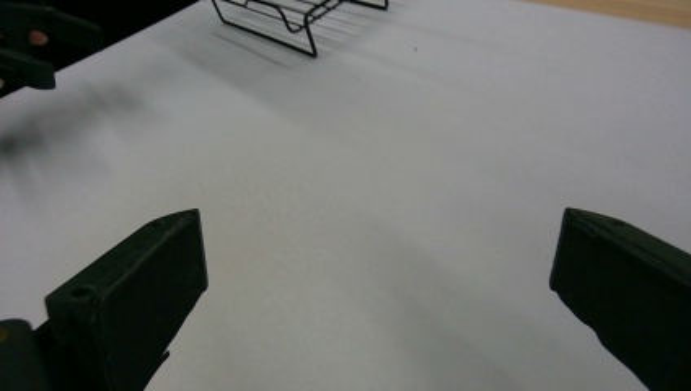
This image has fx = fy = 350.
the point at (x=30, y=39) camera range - 34.2cm
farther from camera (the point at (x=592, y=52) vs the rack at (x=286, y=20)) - The rack at (x=286, y=20)
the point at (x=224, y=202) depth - 24.9cm
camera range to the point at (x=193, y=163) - 28.5cm
